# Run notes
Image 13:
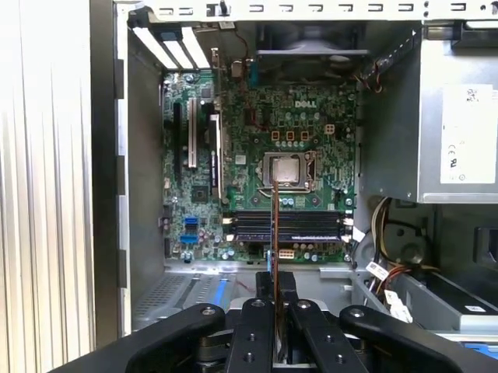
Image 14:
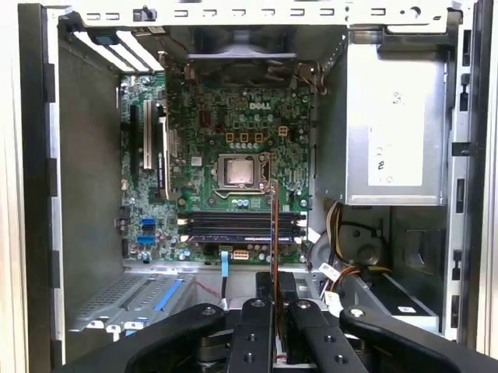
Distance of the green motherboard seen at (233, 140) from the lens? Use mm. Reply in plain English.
The green motherboard seen at (233, 140) has a depth from the camera of 391 mm.

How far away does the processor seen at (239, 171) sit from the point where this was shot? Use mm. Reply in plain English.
The camera is separated from the processor seen at (239, 171) by 390 mm.

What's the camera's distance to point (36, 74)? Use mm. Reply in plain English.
In this image, the depth of point (36, 74) is roughly 241 mm.

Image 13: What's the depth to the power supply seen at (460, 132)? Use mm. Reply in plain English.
The power supply seen at (460, 132) appears at a camera distance of 242 mm.

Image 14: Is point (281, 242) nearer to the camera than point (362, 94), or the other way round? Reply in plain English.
Between point (362, 94) and point (281, 242), the one closer to the camera is point (362, 94).

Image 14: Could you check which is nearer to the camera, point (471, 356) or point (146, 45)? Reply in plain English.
Between point (471, 356) and point (146, 45), the one closer to the camera is point (471, 356).

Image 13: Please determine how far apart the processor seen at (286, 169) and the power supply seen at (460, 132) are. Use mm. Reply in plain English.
Straight-line distance, the processor seen at (286, 169) to the power supply seen at (460, 132): 189 mm.

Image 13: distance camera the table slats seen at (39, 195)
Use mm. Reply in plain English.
The table slats seen at (39, 195) has a depth from the camera of 423 mm.

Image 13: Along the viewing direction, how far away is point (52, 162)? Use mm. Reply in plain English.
The distance between the lens and point (52, 162) is 419 mm.

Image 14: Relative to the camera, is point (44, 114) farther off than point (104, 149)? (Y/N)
N

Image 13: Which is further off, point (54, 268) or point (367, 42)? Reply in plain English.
Depth comparison of point (54, 268) and point (367, 42): the farther is point (54, 268).

